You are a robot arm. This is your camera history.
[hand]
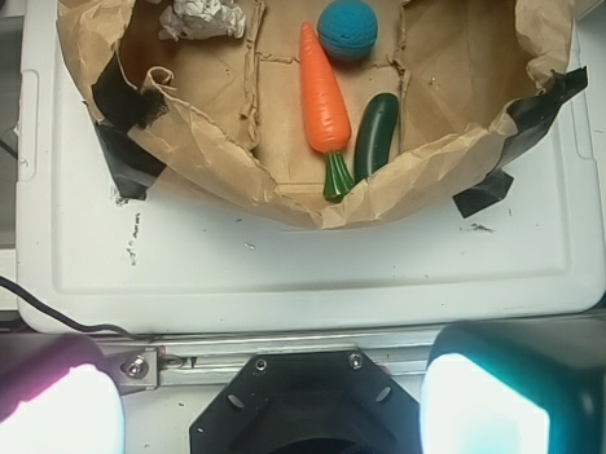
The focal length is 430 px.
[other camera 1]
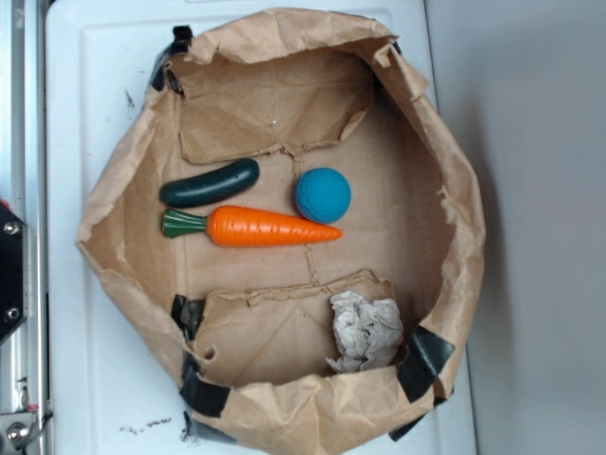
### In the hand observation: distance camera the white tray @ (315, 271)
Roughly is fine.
Around 12 in

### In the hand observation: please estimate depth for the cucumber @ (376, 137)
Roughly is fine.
Around 11 in

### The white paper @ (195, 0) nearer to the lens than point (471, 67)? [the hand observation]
Yes

